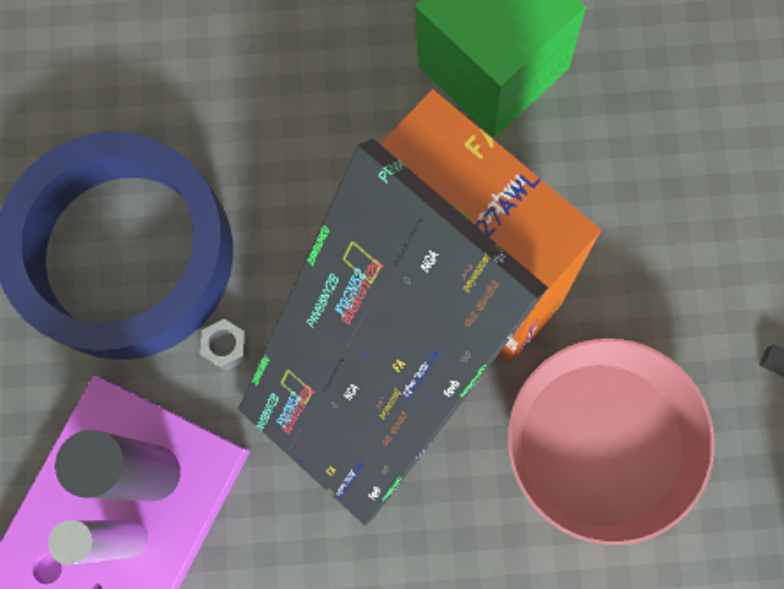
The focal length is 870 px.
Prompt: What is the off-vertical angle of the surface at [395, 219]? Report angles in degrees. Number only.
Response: 39

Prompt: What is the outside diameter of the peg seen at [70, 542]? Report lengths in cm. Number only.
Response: 1.6

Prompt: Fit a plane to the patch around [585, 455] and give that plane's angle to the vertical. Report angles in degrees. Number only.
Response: 90

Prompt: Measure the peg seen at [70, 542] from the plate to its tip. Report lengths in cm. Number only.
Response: 6.1

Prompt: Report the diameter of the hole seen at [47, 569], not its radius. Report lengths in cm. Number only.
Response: 1.3

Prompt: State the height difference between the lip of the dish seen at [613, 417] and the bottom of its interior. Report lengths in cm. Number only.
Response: 2.2

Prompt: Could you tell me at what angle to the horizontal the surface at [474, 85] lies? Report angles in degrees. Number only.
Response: 90

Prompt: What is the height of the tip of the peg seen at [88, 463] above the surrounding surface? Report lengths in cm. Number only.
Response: 7.0

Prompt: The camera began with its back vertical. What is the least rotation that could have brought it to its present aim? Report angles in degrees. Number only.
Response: 75

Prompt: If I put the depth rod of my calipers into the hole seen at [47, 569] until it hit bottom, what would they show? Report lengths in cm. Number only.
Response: 0.5

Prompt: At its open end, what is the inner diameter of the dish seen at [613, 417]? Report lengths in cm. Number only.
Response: 8.4

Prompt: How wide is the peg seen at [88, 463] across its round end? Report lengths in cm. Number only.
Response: 2.5

